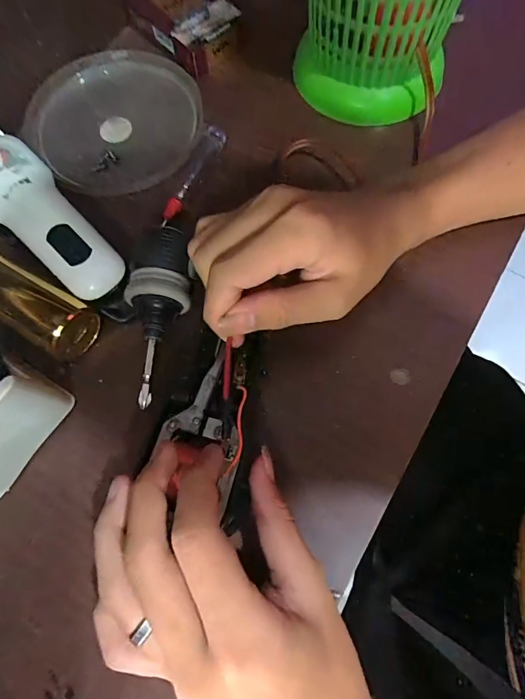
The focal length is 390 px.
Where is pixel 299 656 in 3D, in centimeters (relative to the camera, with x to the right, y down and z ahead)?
(1.3, 11.0, 14.2)

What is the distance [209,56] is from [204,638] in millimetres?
382

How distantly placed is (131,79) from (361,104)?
7.38 inches

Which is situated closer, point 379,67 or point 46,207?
point 46,207

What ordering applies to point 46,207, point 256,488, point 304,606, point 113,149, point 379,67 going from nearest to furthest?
point 304,606 < point 256,488 < point 46,207 < point 379,67 < point 113,149

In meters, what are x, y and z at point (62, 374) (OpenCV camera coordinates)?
(-0.124, 0.016, 0.244)

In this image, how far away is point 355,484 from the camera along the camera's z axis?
0.222m

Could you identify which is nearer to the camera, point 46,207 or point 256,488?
point 256,488

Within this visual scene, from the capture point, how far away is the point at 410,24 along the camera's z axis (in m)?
0.246

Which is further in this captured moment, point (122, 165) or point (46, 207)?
point (122, 165)

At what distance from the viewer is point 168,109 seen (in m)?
0.317

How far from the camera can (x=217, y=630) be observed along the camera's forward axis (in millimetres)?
137

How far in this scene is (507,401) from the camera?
42.6 centimetres

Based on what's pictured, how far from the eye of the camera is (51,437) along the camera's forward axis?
23.5cm

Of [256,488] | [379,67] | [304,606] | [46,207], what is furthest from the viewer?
[379,67]

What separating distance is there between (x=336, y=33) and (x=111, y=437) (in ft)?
0.985

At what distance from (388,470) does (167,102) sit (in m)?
0.321

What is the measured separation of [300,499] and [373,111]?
0.289 metres

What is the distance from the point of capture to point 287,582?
0.169 metres

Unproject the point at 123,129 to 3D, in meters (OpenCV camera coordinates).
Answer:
(-0.110, -0.175, 0.313)

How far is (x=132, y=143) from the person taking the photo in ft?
1.015

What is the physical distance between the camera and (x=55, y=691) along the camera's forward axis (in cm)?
19.2

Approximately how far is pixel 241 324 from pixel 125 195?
0.171 meters
